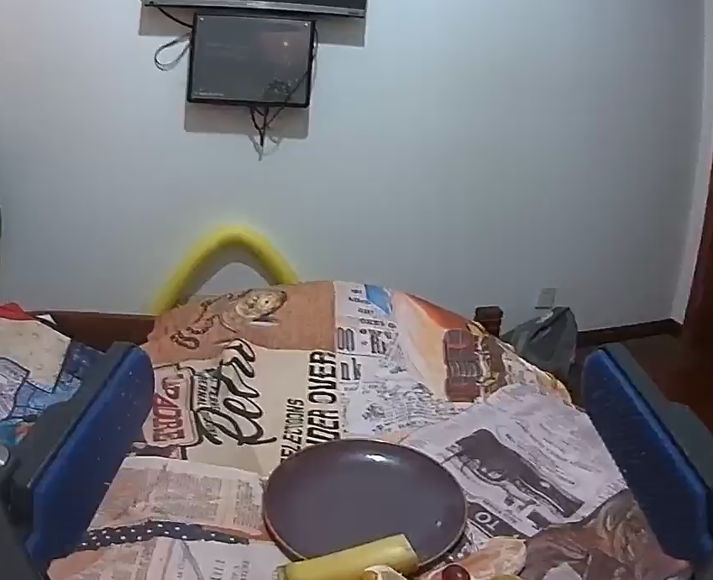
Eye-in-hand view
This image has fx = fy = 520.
Give me the range from the camera to the point at (676, 338). Round it. Answer in a sentence.
It's 2.3m away.
Along the viewing direction, how far away is the point at (406, 160)? Round it. Answer in a sentence.
I'd say 1.8m.
how far is it the point at (676, 338) to the point at (406, 160)
Round it. Tell me briefly.
Around 1.7m.
What's the spatial distance between the point at (555, 453) and the point at (365, 271)? Round it. Tell me briefly.
1.3m or so.
How much distance lies between the point at (152, 222) and the point at (420, 406), point to point? Round it. Tell me briefly.
Straight line: 1.3m.
The point at (555, 453) and the point at (152, 222): how much farther off is the second one? Round it. Tell me briefly.
1.0m more distance.
Which of these is closer to the viewer: the point at (365, 271) or the point at (420, 406)? Answer in a sentence.
Pretty sure it's the point at (420, 406).
